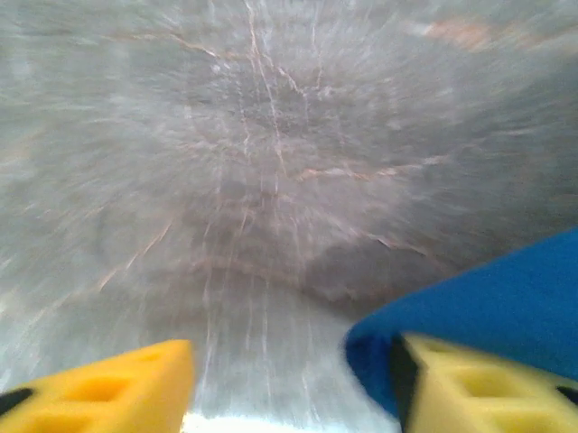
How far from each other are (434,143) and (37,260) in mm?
142

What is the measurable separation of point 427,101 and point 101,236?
12.4 centimetres

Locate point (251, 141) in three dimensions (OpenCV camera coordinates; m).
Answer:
(-0.011, -0.026, 0.121)

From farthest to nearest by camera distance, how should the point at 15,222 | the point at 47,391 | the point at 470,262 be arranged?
1. the point at 470,262
2. the point at 15,222
3. the point at 47,391

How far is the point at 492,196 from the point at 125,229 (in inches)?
5.27

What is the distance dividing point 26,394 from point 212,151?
81mm

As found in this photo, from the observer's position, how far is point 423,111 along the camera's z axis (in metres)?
0.131

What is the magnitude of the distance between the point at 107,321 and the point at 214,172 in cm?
6.0

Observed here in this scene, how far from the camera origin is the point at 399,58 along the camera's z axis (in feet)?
0.423

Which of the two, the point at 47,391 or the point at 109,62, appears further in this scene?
the point at 109,62

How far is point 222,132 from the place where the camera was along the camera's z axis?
0.393ft

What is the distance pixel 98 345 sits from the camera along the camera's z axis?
11.5 cm

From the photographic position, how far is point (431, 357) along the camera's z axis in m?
0.076

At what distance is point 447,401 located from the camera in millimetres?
63

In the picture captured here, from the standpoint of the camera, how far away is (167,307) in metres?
0.118

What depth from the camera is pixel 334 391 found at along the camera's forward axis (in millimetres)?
127

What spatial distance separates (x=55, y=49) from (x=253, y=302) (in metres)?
0.104

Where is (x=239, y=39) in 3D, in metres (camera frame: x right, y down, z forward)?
(-0.015, -0.061, 0.120)

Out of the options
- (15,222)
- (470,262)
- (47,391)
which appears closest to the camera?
(47,391)

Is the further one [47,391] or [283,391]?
[283,391]

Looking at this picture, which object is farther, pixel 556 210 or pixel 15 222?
pixel 556 210

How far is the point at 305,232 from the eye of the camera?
125mm

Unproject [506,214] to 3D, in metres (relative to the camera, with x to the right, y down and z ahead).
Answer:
(0.086, -0.001, 0.136)
